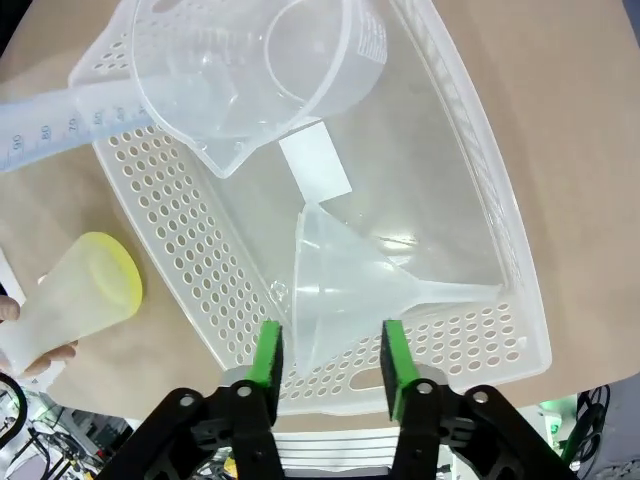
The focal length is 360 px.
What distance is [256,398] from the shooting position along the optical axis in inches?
4.03

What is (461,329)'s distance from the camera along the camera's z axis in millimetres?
232

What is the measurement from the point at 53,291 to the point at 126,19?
0.798ft

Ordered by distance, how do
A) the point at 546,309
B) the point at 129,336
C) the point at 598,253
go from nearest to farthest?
the point at 598,253 → the point at 546,309 → the point at 129,336

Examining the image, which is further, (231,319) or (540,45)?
(231,319)

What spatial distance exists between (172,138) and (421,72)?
0.624ft

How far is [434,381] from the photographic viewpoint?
10.8 centimetres

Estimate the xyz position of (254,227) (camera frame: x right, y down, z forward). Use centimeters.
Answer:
(-5.3, -1.4, 28.5)

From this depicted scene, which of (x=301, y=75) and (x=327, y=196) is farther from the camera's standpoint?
(x=327, y=196)

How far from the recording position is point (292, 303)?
30.3 cm

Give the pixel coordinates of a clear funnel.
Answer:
(340,285)

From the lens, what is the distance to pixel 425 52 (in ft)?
0.640

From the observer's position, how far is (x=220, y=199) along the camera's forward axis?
11.16 inches

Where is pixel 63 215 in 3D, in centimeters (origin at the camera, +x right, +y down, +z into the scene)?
(-31.4, -3.6, 36.2)

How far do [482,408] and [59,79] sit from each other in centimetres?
44.1

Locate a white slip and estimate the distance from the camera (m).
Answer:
(315, 168), 0.249 m

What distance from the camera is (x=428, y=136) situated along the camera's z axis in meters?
0.217

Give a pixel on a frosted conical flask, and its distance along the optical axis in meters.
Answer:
[95,285], 0.296 meters

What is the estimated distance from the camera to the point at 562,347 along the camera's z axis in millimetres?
242

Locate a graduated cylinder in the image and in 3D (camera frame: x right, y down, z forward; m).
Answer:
[60,120], at (-0.119, -0.057, 0.127)

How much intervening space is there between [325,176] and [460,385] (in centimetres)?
16.2

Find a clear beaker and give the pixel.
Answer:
[261, 70]
